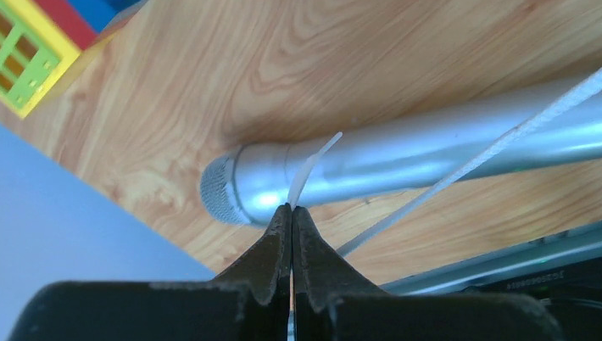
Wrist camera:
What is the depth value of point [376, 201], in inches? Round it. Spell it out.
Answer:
Nine inches.
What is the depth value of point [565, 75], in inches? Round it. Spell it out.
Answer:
Six inches.
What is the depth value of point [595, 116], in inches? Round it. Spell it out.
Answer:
Five inches.
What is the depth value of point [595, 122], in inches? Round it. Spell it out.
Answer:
Five inches.
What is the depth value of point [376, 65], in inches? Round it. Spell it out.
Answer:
Seven inches.
